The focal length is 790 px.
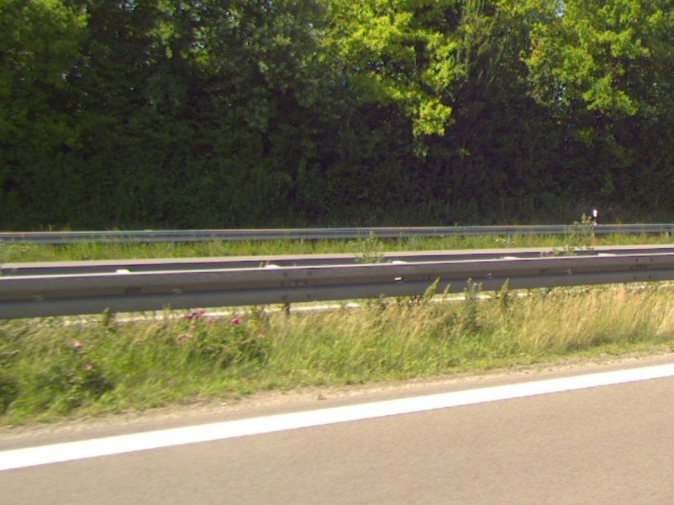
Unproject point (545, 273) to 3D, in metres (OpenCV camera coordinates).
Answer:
(2.19, 0.22, 8.11)

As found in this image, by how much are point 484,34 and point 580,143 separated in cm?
756

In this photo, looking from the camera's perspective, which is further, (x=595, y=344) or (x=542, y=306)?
(x=542, y=306)

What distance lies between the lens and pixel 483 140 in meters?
34.6

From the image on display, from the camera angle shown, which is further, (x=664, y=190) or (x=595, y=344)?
(x=664, y=190)

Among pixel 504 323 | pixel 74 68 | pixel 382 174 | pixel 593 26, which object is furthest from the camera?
pixel 593 26

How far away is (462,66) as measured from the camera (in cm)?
3080

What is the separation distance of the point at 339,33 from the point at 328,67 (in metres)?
4.24

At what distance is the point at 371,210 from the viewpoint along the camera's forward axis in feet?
103

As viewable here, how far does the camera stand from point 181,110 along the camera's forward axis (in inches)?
1186

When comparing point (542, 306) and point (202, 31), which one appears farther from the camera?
point (202, 31)

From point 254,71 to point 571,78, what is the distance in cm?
1476

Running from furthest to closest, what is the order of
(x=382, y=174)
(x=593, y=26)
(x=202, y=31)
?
(x=202, y=31), (x=593, y=26), (x=382, y=174)

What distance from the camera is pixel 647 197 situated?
120ft

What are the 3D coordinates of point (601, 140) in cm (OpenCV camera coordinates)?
(1221, -491, 3502)

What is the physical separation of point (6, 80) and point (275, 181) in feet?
29.5

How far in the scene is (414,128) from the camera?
102 ft

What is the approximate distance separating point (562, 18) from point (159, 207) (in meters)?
18.6

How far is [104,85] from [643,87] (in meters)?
27.4

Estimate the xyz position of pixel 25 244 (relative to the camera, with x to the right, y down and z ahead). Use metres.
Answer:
(-8.43, -0.29, 23.74)

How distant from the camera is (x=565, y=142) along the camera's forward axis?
34.9 metres

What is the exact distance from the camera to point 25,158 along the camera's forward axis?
89.8 ft

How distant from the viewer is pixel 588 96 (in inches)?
1382
